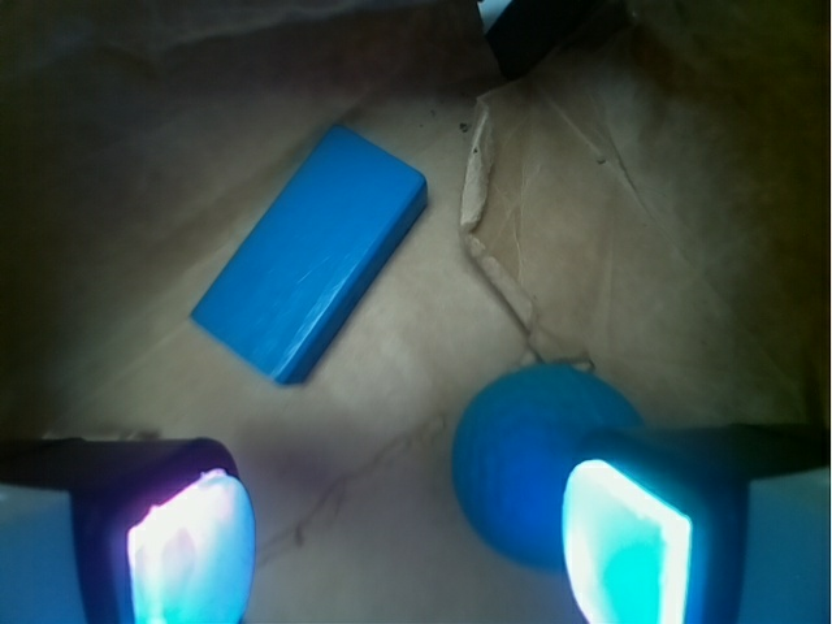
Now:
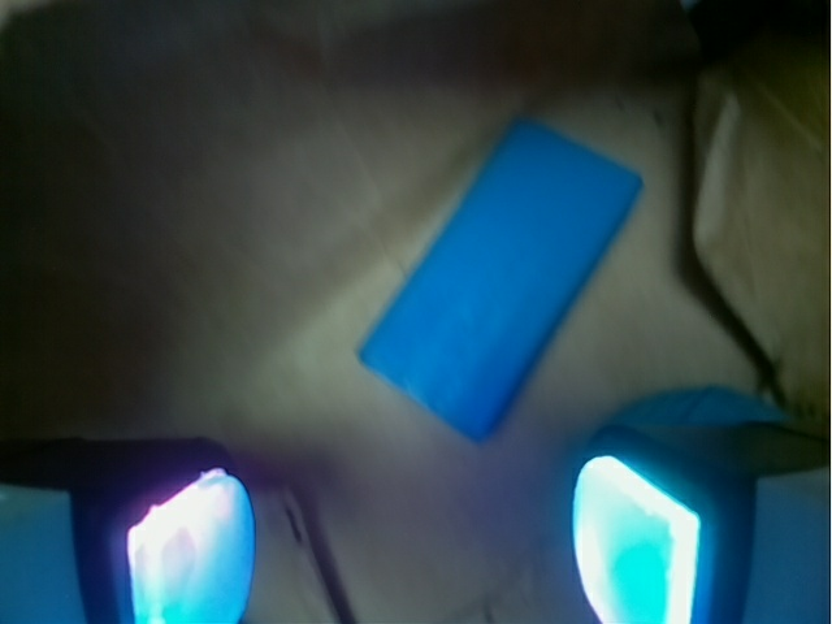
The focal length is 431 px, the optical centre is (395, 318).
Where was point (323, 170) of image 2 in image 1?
[168, 159]
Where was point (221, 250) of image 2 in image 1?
[79, 222]
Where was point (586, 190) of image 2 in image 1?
[383, 185]
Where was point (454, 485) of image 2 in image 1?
[278, 422]
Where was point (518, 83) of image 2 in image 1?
[343, 93]
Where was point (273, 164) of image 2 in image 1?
[122, 152]
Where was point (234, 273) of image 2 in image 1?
[92, 243]
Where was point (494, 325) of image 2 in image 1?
[303, 291]
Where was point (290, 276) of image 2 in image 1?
[144, 246]
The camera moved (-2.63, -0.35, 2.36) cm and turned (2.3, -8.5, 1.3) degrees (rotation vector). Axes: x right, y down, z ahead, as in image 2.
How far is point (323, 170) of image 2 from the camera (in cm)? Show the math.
In image 1: (168, 159)
Lens distortion: small
Corrected for the turn = (168, 159) rotated by (-2.3, 8.5, -1.3) degrees = (244, 192)
Shift in x = 244 - 323 = -79 px
Pixels from centre = 244 - 395 = -151 px
Depth = (focal length × move right - pixels from centre × move ahead) / shift = (431 × (-2.63) - (-151) × 2.36) / (-79) = (-1133.53 - (-356.36)) / (-79) = -777.17 / (-79) = 9.8 cm
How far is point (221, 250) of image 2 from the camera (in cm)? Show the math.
In image 1: (79, 222)
Lens distortion: too large to triangulate
Depth by eye ≈ 8.8 cm
